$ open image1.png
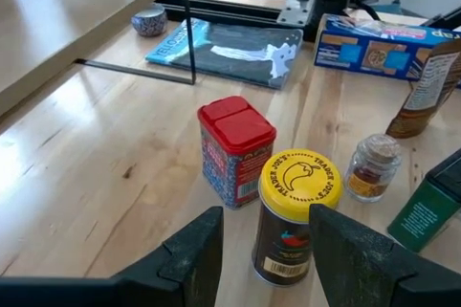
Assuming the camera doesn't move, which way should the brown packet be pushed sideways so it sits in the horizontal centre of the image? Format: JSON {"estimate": "left"}
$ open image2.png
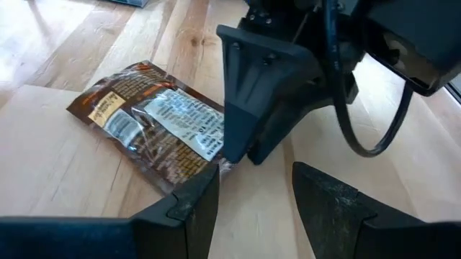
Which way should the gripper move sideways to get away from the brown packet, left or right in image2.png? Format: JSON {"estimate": "right"}
